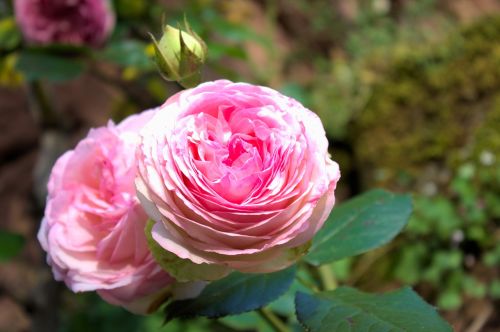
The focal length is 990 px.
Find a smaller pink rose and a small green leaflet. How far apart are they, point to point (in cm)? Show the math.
Smaller pink rose: at (102, 221), depth: about 43.5 cm
Small green leaflet: at (234, 295), depth: about 44.6 cm
Offset across the image: about 6.7 cm
Depth offset = 44.6 - 43.5 = 1.1 cm
Distance = sqrt(offset across the image^2 + depth offset^2) = sqrt(6.7^2 + 1.1^2) = 6.8 cm
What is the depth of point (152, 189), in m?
0.390
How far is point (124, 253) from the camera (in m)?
0.427
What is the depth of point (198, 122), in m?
0.405
